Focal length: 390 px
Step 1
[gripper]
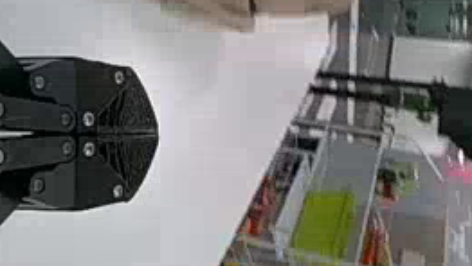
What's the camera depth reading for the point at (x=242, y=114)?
Approximately 0.529 metres.
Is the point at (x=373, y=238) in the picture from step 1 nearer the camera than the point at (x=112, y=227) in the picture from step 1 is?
No.
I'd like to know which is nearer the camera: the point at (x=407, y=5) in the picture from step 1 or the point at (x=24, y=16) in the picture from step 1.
The point at (x=24, y=16) in the picture from step 1 is in front.
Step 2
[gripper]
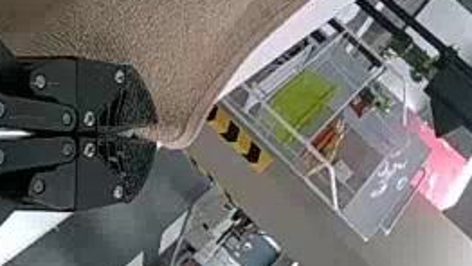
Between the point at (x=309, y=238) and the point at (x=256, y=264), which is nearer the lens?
The point at (x=309, y=238), I think.
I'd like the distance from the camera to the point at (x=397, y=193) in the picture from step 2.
1.944 metres, roughly.
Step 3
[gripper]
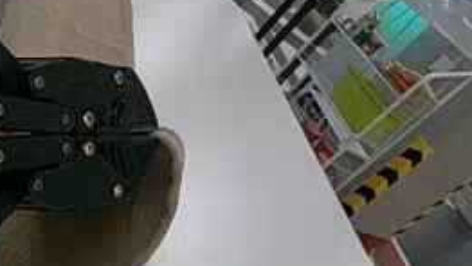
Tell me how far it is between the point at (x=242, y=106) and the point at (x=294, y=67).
approx 1.702 metres
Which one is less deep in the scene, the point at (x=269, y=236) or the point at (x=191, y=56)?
The nearer one is the point at (x=269, y=236).
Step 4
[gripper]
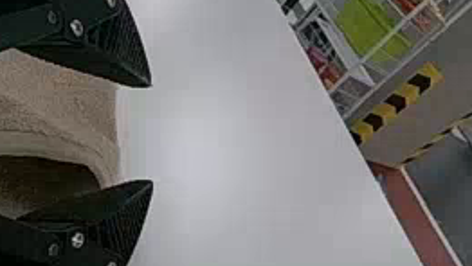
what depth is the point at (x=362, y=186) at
The point at (x=362, y=186) sits about 0.569 metres away.
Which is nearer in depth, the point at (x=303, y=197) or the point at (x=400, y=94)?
The closer one is the point at (x=303, y=197).
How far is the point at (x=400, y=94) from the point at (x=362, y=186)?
1.925 metres
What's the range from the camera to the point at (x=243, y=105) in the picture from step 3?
0.710 metres or so.
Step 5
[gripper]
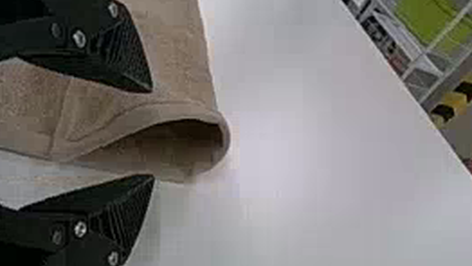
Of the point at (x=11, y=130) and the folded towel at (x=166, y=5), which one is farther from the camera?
The folded towel at (x=166, y=5) is deeper.
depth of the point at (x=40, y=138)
Around 0.264 metres.
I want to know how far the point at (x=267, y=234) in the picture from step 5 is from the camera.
I'd say 0.293 metres.
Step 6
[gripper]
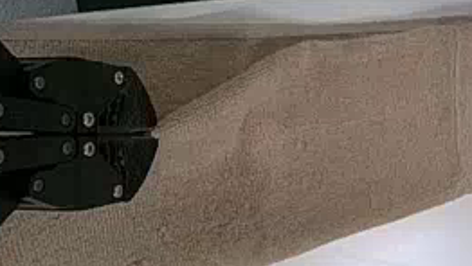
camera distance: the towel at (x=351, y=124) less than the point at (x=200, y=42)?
No.
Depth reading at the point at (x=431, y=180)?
The camera is 0.317 metres from the point at (x=431, y=180).
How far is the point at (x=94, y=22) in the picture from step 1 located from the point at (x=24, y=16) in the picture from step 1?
Just about 0.051 metres.
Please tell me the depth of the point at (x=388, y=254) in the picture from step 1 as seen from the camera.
1.404 metres or so.
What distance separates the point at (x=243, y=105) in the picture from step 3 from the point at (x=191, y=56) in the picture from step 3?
Somewhere around 0.126 metres.
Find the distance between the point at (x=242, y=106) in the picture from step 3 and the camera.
It's 0.701 metres away.
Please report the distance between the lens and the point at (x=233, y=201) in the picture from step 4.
Somewhere near 0.379 metres.
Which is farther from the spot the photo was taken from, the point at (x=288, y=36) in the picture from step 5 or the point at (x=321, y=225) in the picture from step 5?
The point at (x=288, y=36) in the picture from step 5 is more distant.
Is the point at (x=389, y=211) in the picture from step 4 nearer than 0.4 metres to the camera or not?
No.
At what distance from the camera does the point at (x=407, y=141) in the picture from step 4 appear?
I'd estimate 2.724 metres.
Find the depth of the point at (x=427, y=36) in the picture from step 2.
The point at (x=427, y=36) in the picture from step 2 sits about 2.114 metres away.
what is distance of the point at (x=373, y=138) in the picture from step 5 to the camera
About 0.477 metres from the camera.
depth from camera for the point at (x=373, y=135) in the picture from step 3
I'd estimate 1.818 metres.
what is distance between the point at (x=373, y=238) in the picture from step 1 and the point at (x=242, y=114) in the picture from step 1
1.144 metres or so.
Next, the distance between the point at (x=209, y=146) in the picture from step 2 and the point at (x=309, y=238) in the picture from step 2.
The distance is about 0.922 metres.
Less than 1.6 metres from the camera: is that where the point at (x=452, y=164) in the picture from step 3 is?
No.
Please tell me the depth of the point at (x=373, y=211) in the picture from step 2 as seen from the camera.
I'd say 1.885 metres.
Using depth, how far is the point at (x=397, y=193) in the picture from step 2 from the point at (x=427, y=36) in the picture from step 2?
That's roughly 0.925 metres.
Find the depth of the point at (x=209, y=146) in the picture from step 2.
Maybe 2.781 metres.
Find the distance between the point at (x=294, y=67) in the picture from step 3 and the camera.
I'd estimate 2.332 metres.
